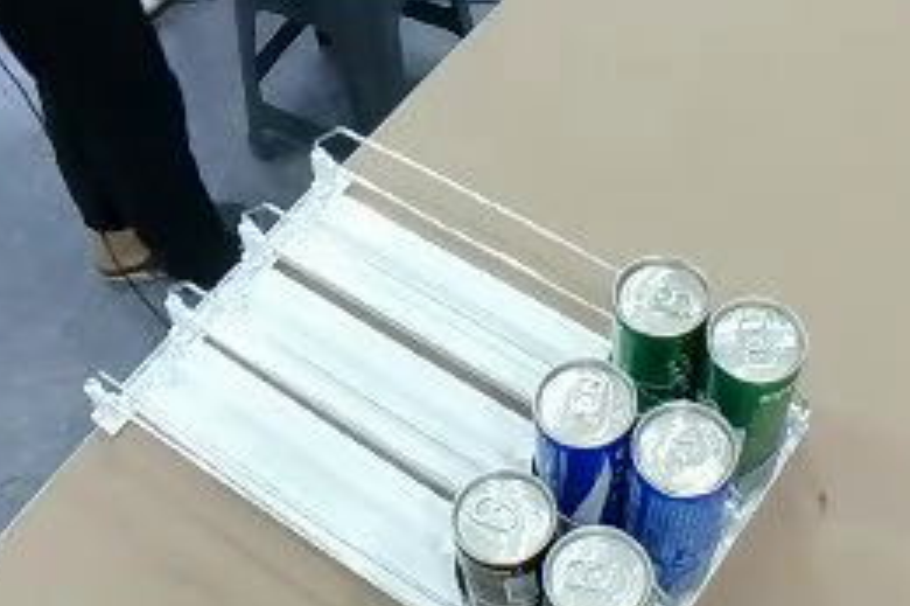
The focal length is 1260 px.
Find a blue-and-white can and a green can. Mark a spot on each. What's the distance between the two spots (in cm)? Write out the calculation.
Blue-and-white can: pixel (582, 404), depth: about 61.5 cm
Green can: pixel (754, 341), depth: about 62.7 cm
Gap across the image: about 9.5 cm
Depth gap = 62.7 - 61.5 = 1.2 cm
Distance = sqrt(gap across the image^2 + depth gap^2) = sqrt(9.5^2 + 1.2^2) = 9.6 cm
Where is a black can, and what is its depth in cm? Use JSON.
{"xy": [600, 586], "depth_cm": 58.3}
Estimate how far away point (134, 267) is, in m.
1.898
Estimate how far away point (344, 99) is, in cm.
206.2
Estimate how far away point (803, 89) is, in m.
0.898
